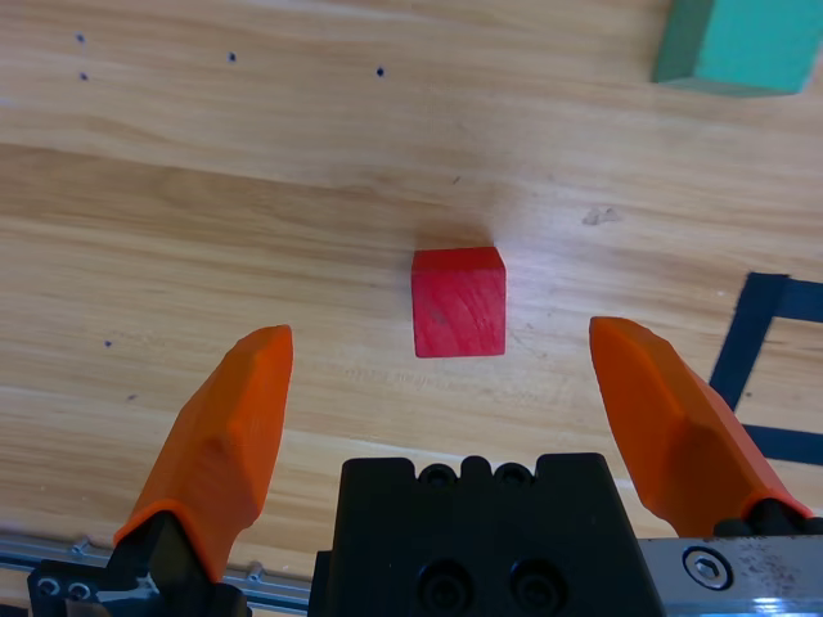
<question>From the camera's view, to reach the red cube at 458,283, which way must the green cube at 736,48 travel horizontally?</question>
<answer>Left</answer>
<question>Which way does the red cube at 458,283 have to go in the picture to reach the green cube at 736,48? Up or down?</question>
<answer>Up</answer>
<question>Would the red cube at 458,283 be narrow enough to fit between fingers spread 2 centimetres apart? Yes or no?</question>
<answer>No</answer>
